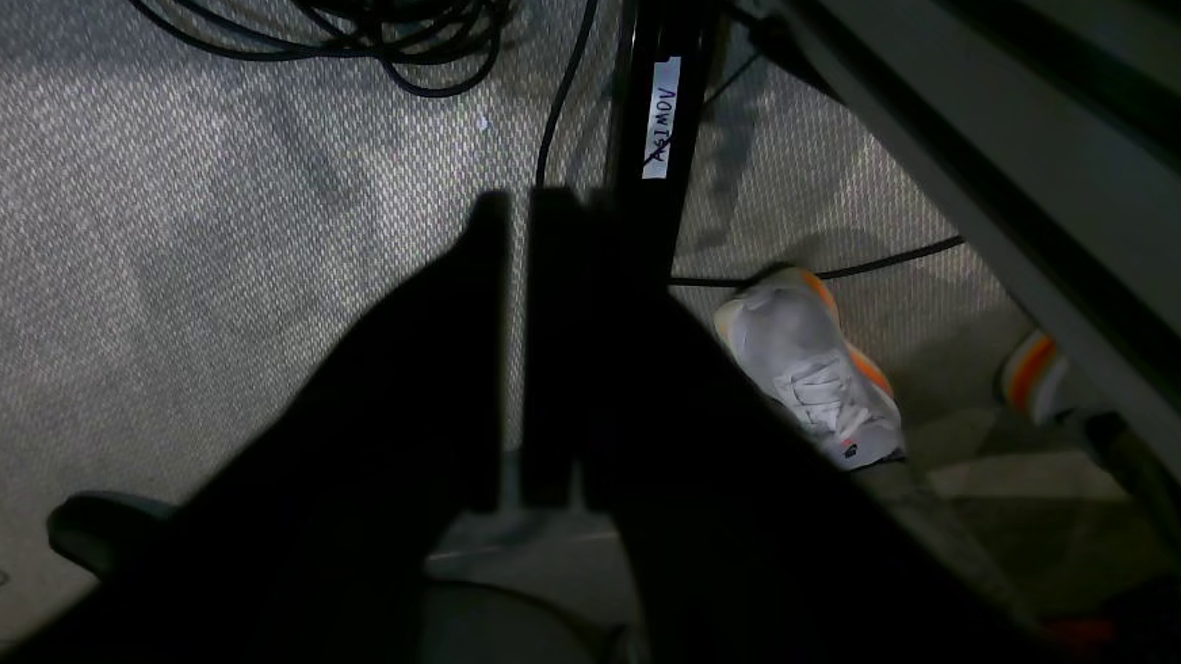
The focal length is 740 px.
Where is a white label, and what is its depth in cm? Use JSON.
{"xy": [665, 73], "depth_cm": 59.8}
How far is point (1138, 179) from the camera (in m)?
0.14
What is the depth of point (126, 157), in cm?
68.9
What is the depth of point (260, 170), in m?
0.70
